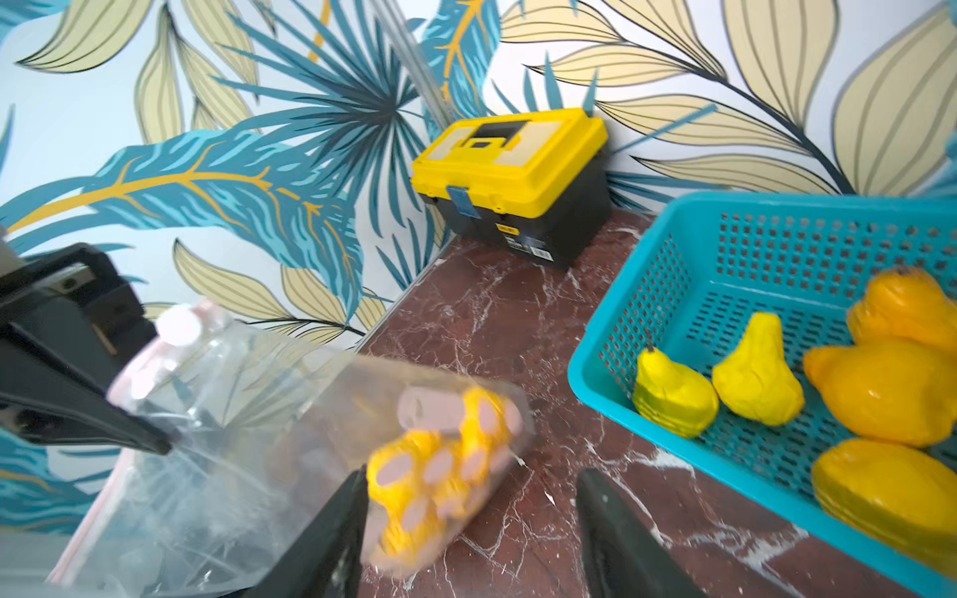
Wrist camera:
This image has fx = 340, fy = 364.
**I need the approach-axis distance from the fingertips to the yellow toolbox at (x=513, y=166). [m]**
about 0.430 metres

**What is the distance between the camera and the teal basket at (x=647, y=310)? [m]**
about 0.372 metres

**To center the gripper on the yellow toolbox at (x=513, y=166), go left or right?**
right

**Sideways, where's the teal basket at (x=647, y=310) compared to the fingertips? [m]**
0.193 metres to the right

